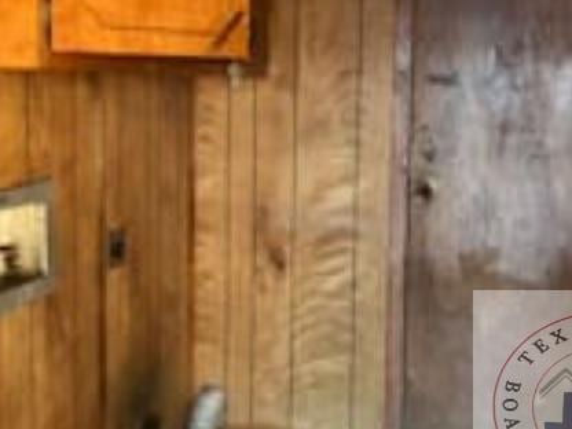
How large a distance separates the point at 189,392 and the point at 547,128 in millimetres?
1543

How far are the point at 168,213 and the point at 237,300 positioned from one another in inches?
16.5

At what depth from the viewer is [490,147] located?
2.83m

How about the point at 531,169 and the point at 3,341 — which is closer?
the point at 3,341

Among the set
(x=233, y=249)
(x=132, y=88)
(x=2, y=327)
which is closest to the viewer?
(x=2, y=327)

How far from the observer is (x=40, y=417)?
7.34ft

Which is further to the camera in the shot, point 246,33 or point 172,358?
point 172,358

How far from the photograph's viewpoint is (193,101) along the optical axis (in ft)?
10.2

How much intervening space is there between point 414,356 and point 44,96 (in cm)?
153

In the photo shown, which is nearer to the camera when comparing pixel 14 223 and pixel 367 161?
pixel 14 223

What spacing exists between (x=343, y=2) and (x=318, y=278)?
0.93 meters

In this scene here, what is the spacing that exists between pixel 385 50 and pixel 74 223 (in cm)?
115

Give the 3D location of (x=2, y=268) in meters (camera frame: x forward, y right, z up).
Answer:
(2.04, -0.65, -0.12)

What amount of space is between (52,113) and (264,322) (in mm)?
1233

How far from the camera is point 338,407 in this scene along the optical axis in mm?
3086

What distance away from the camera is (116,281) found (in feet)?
8.65

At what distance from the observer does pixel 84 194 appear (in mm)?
2408

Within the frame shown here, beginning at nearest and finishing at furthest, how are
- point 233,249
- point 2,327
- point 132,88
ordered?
point 2,327 → point 132,88 → point 233,249

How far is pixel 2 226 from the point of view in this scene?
2023 millimetres

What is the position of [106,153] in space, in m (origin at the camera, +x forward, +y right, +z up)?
(2.52, -0.51, 0.17)

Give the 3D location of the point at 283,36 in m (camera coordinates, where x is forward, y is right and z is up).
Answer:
(2.96, -0.01, 0.60)

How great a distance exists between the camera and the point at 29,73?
2.08 meters

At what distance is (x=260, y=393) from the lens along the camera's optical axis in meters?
3.18
